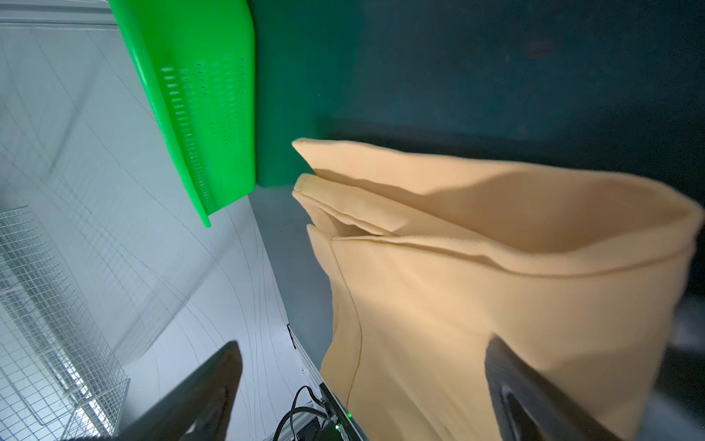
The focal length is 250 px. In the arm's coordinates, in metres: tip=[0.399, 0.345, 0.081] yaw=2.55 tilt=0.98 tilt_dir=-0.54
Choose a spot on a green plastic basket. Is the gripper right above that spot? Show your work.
Green plastic basket: pixel (202, 96)
Where the gripper would land: (434, 302)
Error right in the picture: about -0.237 m
Error up in the picture: about 0.068 m
Picture right, in the arm's axes = (cos(yaw), sin(yaw)) = (cos(2.55), sin(2.55)) = (-0.830, 0.558)
Picture up, in the arm's axes = (-sin(yaw), cos(yaw)) = (-0.558, -0.830)
Move = error right * picture right + error up * picture up = -0.237 * (-0.830, 0.558) + 0.068 * (-0.558, -0.830) = (0.159, -0.189) m
Goal = tip + move = (0.399, 0.345) + (0.159, -0.189) = (0.558, 0.156) m
Length of the move = sqrt(0.159^2 + (-0.189)^2) = 0.247 m
Lined up (within 0.02 m)? 0.247 >= 0.02, so no
